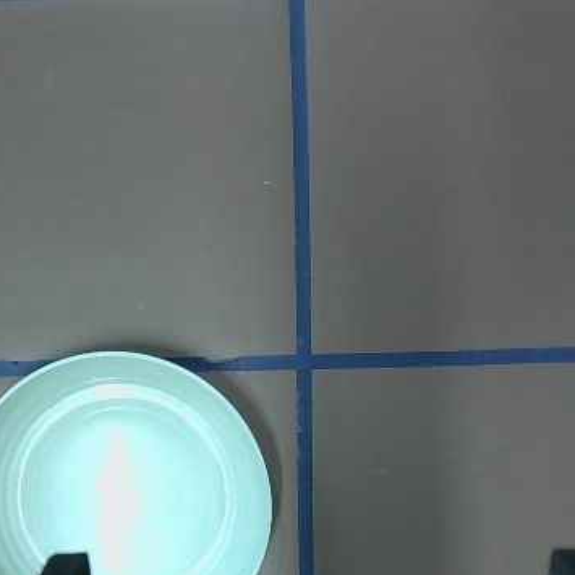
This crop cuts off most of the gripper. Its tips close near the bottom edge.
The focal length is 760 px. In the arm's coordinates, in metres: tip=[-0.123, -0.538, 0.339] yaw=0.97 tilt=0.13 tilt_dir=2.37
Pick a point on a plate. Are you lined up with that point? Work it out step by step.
Plate: pixel (112, 455)
Where the gripper would land: (282, 404)
Gap right in the image ≈ -0.112 m
Gap up in the image ≈ -0.032 m
Image right, in the arm's axes = (cos(yaw), sin(yaw)) = (cos(0.97), sin(0.97)) = (0.565, 0.825)
Image up, in the arm's axes = (-sin(yaw), cos(yaw)) = (-0.825, 0.565)
Move = gap right × image right + gap up × image up = -0.112 × (0.565, 0.825) + (-0.032) × (-0.825, 0.565) = (-0.037, -0.110) m
Goal = tip + move = (-0.123, -0.538) + (-0.037, -0.110) = (-0.160, -0.648) m
Distance to move = √((-0.037)² + (-0.110)²) = 0.116 m
Lined up (within 0.02 m)? 0.116 ≥ 0.02, so no
